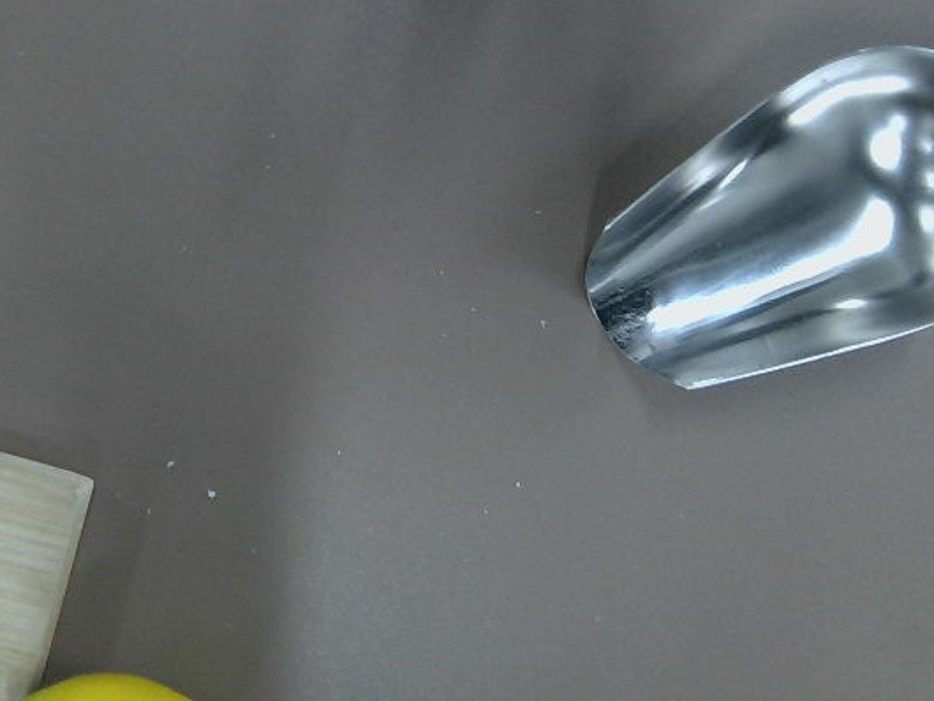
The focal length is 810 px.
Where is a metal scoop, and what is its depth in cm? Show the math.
Location: (781, 268)
Opposite edges: (747, 115), (812, 361)
Apparent size = √((812 - 747)² + (361 - 115)²) = 254 px
Actual size ≈ 9.3 cm
Depth = focal length · actual size / apparent size = 810 · 9.3 / 254 = 29.7 cm
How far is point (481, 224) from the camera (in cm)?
31.2
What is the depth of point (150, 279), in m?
0.31
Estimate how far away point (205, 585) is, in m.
0.31
